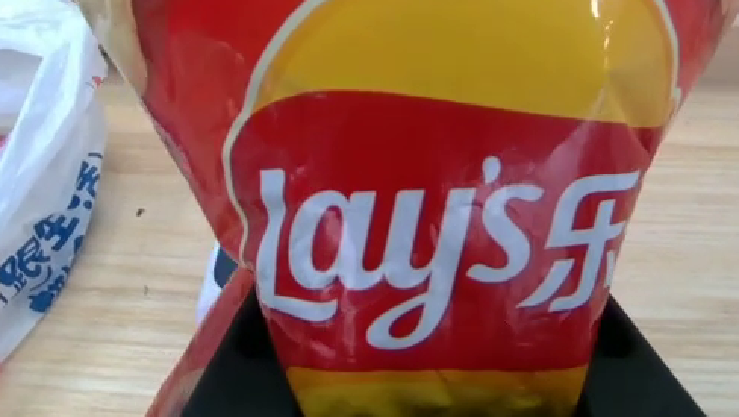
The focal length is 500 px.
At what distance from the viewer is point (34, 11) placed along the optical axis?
0.32 m

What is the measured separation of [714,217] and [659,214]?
3.5 cm

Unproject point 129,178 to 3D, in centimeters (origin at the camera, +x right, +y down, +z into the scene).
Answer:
(-16.5, -2.0, 34.7)

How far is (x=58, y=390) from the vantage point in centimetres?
22.8

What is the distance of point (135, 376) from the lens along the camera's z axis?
0.23 metres

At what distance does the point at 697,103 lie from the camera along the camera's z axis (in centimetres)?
41.4

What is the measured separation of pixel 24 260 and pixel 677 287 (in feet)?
1.14

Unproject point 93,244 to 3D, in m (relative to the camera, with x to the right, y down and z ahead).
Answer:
(-0.164, 0.022, 0.299)

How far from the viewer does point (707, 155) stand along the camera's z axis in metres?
0.36

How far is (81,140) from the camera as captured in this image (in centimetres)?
28.3

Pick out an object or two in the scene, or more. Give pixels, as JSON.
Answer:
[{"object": "chip bag", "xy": [427, 184]}]

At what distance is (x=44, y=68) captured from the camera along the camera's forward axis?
0.860ft

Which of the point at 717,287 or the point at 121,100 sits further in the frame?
the point at 121,100

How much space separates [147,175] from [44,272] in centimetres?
10.3

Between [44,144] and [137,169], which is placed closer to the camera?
[44,144]

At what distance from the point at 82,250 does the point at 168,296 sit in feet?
0.23

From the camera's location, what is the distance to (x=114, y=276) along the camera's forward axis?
0.28 m
